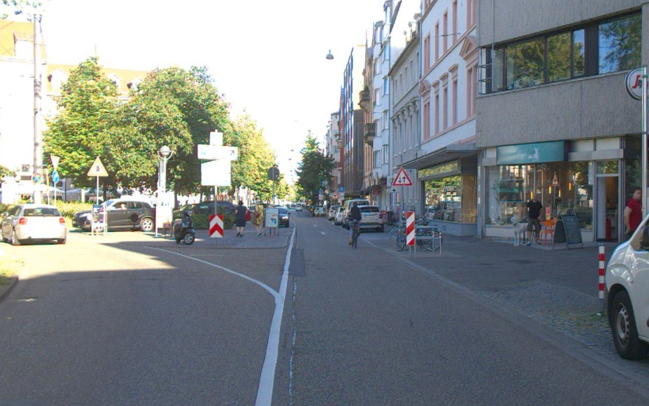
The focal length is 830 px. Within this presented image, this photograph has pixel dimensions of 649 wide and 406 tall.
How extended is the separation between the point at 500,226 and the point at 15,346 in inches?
1017

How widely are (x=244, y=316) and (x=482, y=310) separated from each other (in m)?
3.40

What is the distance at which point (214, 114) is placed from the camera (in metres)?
59.8

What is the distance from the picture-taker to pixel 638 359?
8.07 m

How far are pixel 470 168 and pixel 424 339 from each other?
30075 millimetres

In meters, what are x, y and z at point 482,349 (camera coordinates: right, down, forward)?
(1.66, 1.46, 8.61)

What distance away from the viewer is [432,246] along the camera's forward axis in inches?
1136

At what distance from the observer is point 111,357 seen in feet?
27.0

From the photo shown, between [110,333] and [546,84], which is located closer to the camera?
[110,333]

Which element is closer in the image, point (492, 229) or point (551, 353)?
point (551, 353)

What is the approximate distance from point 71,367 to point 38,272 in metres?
11.7

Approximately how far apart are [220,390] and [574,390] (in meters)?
2.91

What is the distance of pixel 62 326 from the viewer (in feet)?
34.3

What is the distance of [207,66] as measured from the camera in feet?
202

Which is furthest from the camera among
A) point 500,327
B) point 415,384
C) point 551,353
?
point 500,327

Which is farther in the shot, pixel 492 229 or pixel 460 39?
pixel 460 39

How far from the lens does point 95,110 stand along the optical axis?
59.8m

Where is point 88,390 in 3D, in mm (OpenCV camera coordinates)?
(-1914, 1458, 6851)

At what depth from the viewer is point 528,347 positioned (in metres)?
8.73

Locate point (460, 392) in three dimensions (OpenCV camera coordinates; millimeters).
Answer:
(1107, 1471, 6685)

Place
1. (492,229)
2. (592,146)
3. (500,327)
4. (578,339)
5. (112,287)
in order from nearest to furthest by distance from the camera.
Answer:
(578,339), (500,327), (112,287), (592,146), (492,229)

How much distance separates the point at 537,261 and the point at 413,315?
9.87 meters

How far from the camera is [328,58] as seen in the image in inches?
1618
